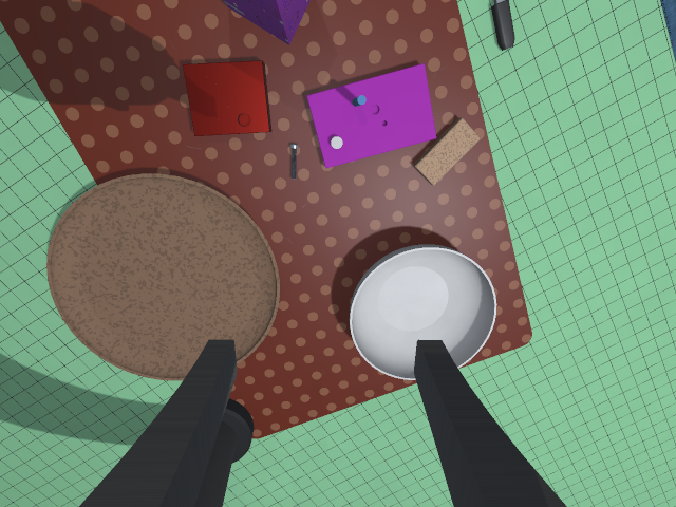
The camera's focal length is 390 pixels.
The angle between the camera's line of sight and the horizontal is 71°.
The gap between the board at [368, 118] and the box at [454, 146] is 0.4 cm.
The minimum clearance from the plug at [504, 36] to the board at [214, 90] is 20.4 cm.
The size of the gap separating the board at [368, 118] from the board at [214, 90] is 3.5 cm.
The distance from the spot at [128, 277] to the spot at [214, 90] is 20.6 cm.
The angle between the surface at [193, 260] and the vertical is 90°.
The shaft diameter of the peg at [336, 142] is 1.1 cm.
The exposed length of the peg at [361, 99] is 4.2 cm.
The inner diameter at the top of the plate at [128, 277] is 21.8 cm.
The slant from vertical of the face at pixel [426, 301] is 90°.
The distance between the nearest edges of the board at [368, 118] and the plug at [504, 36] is 7.1 cm.
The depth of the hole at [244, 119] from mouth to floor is 0.6 cm.
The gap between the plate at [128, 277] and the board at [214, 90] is 3.9 cm.
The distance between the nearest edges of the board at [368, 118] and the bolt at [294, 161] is 1.9 cm.
